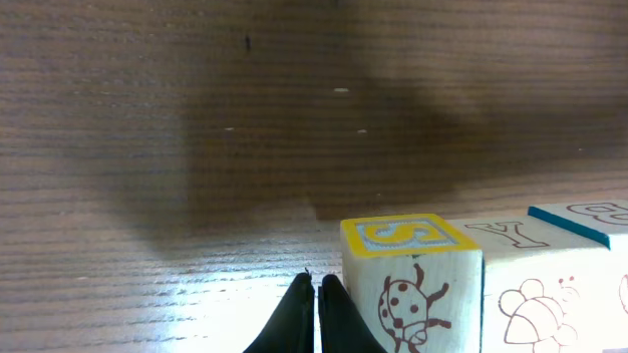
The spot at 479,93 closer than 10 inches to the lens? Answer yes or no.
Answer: Yes.
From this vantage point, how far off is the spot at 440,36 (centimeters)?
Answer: 13 centimeters.
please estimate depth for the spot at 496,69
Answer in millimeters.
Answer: 137 millimeters.
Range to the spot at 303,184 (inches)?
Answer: 5 inches.
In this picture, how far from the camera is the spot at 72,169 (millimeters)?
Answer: 112 millimeters.
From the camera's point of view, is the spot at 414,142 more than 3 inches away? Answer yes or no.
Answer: Yes.
